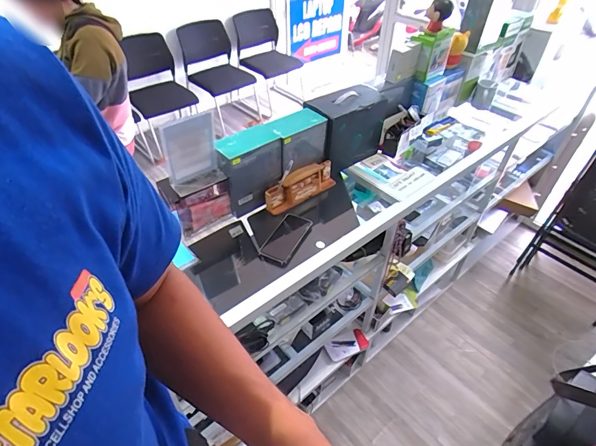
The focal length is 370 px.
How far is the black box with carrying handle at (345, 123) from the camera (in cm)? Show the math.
Edge pixels: (370, 87), (334, 173)
Actual size ≈ 28.9 cm
Size in the image = √((370 - 334)² + (173 - 87)²) = 93 px
Distance from the camera = focal length · actual size / size in the image = 370 · 28.9 / 93 = 115.0 cm
